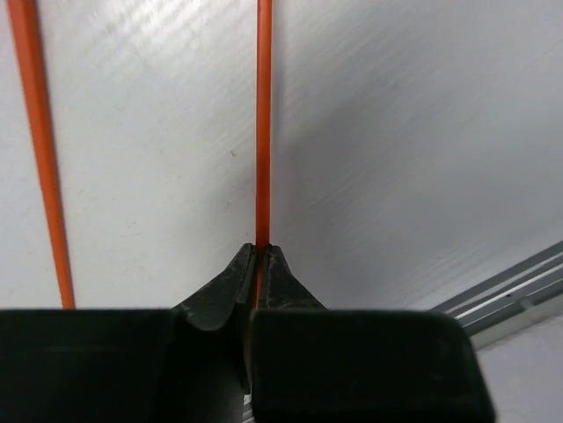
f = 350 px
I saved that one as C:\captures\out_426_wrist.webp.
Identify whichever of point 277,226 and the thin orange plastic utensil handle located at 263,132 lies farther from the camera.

point 277,226

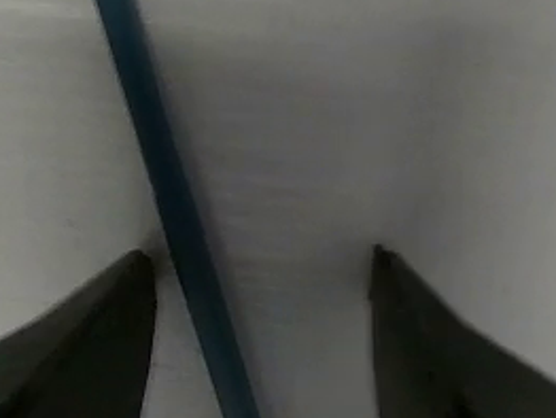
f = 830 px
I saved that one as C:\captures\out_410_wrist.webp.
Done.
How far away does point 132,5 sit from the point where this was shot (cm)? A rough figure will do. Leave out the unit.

12

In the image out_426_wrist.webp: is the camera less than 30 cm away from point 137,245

yes

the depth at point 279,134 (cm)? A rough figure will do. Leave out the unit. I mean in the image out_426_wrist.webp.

14

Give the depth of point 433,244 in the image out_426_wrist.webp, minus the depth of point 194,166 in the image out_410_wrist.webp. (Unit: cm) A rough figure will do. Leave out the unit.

3

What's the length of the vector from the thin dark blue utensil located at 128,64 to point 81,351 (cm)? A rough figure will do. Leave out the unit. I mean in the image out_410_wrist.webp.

5

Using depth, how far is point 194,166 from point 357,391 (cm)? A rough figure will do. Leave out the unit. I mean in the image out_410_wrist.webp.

6

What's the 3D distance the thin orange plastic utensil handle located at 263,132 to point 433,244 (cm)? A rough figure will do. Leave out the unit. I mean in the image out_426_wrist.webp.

10

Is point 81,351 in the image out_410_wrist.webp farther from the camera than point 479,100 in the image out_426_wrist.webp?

no

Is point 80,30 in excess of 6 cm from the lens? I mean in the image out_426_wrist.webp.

yes

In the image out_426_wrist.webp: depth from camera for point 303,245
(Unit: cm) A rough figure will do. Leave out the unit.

17

